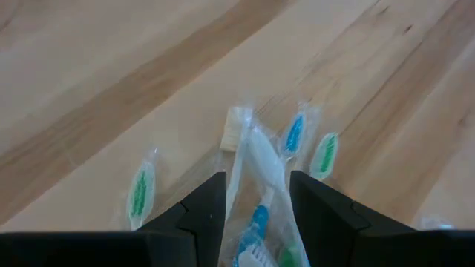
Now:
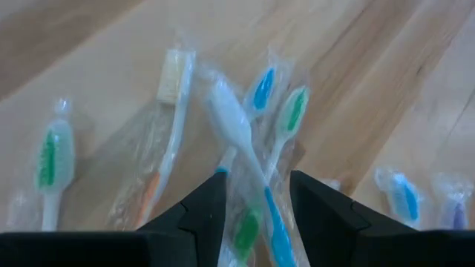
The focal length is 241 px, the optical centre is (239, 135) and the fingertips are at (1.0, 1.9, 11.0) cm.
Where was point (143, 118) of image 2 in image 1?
[208, 162]
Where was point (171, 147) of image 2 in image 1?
[231, 189]
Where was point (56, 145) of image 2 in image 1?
[146, 183]
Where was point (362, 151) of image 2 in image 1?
[405, 197]
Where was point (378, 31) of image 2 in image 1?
[414, 85]
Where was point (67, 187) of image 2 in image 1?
[148, 216]
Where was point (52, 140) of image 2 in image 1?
[143, 179]
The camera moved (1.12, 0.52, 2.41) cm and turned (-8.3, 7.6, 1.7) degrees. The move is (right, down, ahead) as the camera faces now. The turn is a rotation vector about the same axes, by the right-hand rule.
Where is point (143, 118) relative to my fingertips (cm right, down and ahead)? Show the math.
In image 1: (208, 162)
Lens distortion: small
Corrected for the turn = (208, 162) rotated by (8.3, -7.6, -1.7) degrees = (175, 129)
Parallax in x = 175 - 143 = 32 px
Pixels from centre = 175 - 239 = -64 px
Depth = (focal length * move right - pixels from centre * move ahead) / parallax = (241 * 1.12 - (-64) * 2.41) / 32 = (269.92 - (-154.24)) / 32 = 424.16 / 32 = 13.3 cm
Right of the camera = (x - centre x) * depth / focal length = (143 - 239) * 13.3 / 241 = -5.3 cm
Down from the camera = (y - centre y) * depth / focal length = (118 - 135) * 13.3 / 241 = -0.9 cm
Offset = (right, down, depth) - fingertips = (-5.3, -0.9, 13.3) - (1.0, 1.9, 11.0) = (-6.3, -2.8, 2.3) cm
Would the fingertips close on that exact spot? no
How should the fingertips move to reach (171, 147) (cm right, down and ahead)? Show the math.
In image 1: (231, 189)
Lens distortion: small
Corrected for the turn = (231, 189) rotated by (8.3, -7.6, -1.7) degrees = (200, 154)
Parallax in x = 200 - 171 = 29 px
Pixels from centre = 200 - 239 = -39 px
Depth = (focal length * move right - pixels from centre * move ahead) / parallax = (241 * 1.12 - (-39) * 2.41) / 29 = (269.92 - (-93.99)) / 29 = 363.91 / 29 = 12.5 cm
Right of the camera = (x - centre x) * depth / focal length = (171 - 239) * 12.5 / 241 = -3.5 cm
Down from the camera = (y - centre y) * depth / focal length = (147 - 135) * 12.5 / 241 = 0.6 cm
Offset = (right, down, depth) - fingertips = (-3.5, 0.6, 12.5) - (1.0, 1.9, 11.0) = (-4.5, -1.3, 1.5) cm
Would the fingertips close on that exact spot? no
